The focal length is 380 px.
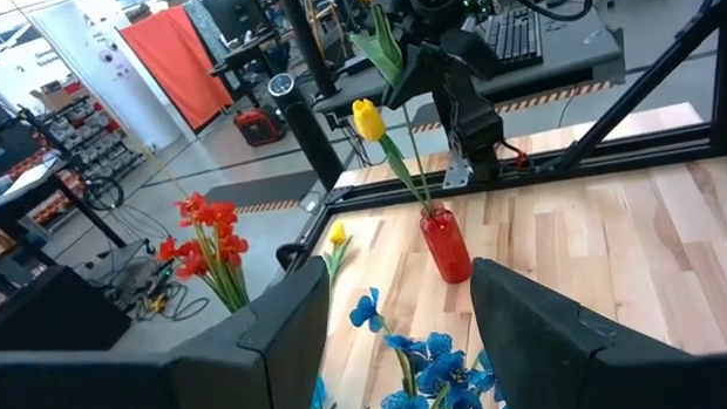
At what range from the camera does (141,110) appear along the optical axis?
5.45m

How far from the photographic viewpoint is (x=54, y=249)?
4085 mm

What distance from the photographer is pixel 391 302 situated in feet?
2.01

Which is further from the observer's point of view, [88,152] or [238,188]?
[88,152]

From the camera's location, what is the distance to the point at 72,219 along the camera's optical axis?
15.352 feet

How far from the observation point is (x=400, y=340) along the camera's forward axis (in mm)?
287

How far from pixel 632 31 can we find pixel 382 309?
3.30 meters

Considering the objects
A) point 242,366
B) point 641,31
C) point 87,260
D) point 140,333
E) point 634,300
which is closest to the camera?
point 242,366

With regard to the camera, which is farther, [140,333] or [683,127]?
[140,333]

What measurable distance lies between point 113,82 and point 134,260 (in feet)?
10.65

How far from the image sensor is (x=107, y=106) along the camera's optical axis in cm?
516.8

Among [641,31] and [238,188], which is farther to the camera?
[238,188]

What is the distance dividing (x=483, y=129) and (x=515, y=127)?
1.93m

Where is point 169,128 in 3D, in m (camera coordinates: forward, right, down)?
(5.719, -2.922, -1.147)

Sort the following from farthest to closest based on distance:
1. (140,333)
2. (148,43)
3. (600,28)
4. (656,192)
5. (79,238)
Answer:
(148,43) → (79,238) → (140,333) → (600,28) → (656,192)

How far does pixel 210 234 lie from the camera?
0.44m

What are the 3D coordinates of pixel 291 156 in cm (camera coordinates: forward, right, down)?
(364.7, -69.0, -45.9)

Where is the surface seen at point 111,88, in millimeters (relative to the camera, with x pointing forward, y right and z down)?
(5161, -3425, -1581)

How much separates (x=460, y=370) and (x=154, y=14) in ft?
20.24

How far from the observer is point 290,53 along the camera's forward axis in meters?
4.56

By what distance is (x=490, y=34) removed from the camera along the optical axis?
3.714 feet

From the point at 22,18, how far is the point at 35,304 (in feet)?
14.17

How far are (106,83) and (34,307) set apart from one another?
4.09 m
